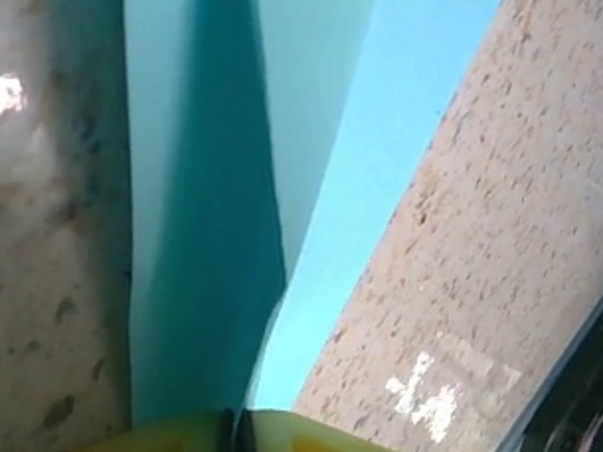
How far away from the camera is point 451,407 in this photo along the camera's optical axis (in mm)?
213

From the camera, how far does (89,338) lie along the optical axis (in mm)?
73

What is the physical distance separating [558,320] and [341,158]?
224 mm

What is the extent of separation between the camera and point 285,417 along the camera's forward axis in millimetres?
87

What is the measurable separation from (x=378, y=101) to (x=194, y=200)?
0.04 metres

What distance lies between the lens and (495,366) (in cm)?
23.8

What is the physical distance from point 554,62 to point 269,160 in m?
0.10

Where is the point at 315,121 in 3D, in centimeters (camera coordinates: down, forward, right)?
(-1.2, 8.5, 0.1)

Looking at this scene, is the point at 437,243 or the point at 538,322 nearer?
the point at 437,243

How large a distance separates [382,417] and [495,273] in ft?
0.16

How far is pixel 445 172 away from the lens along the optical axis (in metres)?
0.13

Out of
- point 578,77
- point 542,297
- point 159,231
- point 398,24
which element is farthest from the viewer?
point 542,297

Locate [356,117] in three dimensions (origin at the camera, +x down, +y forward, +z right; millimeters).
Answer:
(-14, 98, 7)

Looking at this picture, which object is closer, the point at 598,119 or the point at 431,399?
the point at 431,399

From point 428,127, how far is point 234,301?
4.7 centimetres

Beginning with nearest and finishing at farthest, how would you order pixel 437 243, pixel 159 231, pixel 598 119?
pixel 159 231 → pixel 437 243 → pixel 598 119

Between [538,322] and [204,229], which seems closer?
[204,229]

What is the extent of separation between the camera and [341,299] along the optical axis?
11.8cm

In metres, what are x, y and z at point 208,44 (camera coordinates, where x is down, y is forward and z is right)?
(-0.016, 0.066, -0.008)

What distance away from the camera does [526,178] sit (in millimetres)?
180

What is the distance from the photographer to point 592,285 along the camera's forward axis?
0.34m

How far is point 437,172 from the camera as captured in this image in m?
0.13
